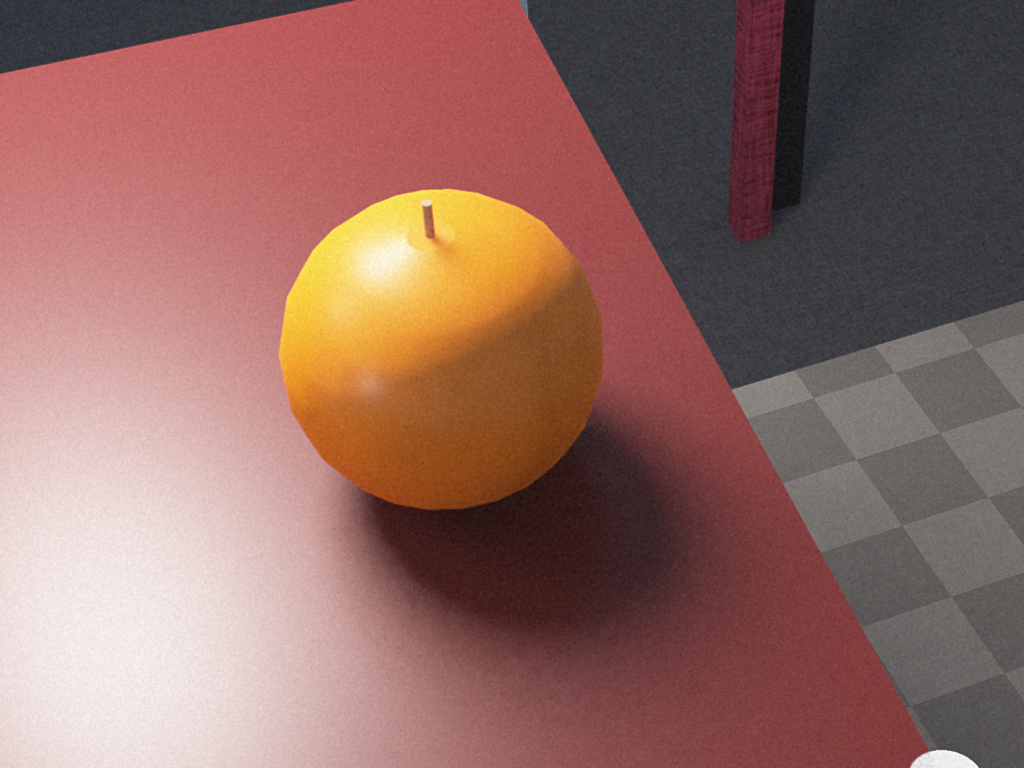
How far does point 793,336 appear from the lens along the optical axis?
1909mm

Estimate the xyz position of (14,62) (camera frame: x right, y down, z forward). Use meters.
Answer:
(-0.630, -0.407, 2.335)

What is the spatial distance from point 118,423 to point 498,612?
12.6cm

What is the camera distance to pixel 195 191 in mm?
577

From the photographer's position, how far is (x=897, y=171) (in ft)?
6.858

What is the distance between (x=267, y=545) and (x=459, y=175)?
156 mm

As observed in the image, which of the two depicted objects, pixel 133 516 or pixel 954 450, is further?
pixel 954 450

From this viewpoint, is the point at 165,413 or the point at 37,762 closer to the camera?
the point at 37,762

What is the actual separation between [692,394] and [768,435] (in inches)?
16.73

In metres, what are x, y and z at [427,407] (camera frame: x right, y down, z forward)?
(-0.020, 0.005, 0.429)

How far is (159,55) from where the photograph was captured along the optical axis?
2.071 feet

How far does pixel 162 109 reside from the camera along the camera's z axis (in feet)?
1.998

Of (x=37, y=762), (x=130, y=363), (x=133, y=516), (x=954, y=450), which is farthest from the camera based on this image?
(x=954, y=450)

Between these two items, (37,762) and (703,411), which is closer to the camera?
(37,762)

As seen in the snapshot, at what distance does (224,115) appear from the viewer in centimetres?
60.5

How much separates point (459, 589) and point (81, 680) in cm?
9.4

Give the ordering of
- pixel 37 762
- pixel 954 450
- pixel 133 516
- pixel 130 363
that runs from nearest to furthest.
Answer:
pixel 37 762 → pixel 133 516 → pixel 130 363 → pixel 954 450

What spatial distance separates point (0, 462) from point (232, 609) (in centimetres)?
8.7

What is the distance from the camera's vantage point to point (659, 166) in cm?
211.9

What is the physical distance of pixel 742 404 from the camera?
36.86 inches

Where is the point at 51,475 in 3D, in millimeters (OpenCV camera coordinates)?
(-123, 25, 494)

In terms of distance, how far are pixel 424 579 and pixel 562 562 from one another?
35 millimetres

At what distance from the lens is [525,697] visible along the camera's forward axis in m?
0.435
